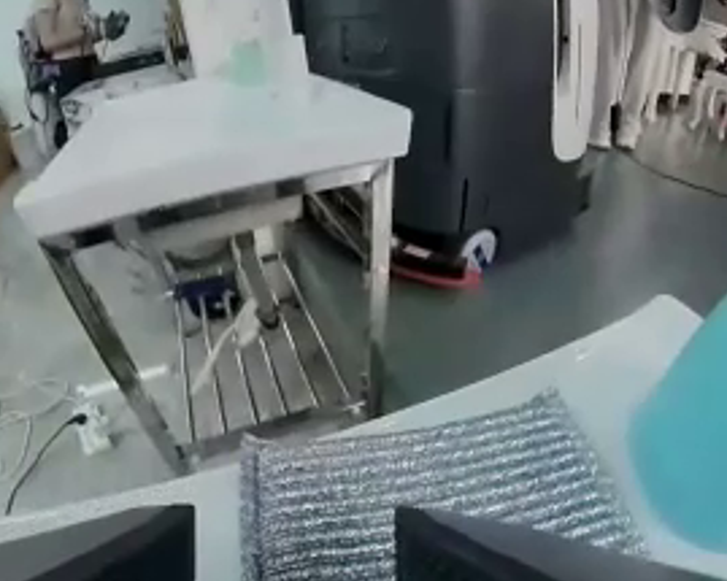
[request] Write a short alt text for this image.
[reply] Gripper view of a shiny ribbed cloth on a white tabletop in a cluttered room.
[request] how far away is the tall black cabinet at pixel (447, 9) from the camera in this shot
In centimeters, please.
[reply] 70.0 cm
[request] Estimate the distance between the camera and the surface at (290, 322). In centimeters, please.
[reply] 105.8 cm
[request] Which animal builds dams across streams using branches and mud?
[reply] The beaver
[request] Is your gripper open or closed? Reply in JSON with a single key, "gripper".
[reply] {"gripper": "open"}
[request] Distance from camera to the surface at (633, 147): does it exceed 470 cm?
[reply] no
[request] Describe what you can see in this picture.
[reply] A silvery ribbed cloth lies on a white surface beside a turquoise object, with a white-topped metal-framed table, a large dark cabinet-like unit and cables on the floor beyond.
